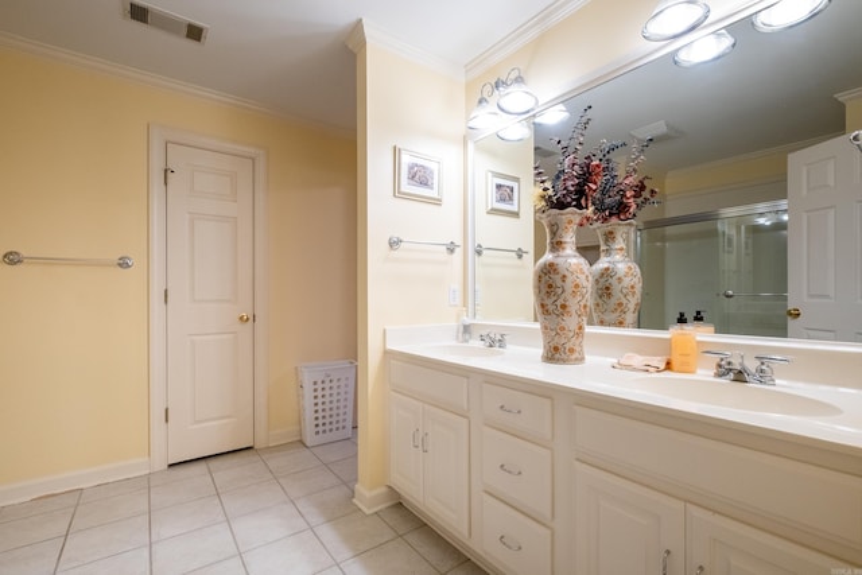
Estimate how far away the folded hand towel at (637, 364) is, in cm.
133.8
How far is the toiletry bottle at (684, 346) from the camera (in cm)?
127.6
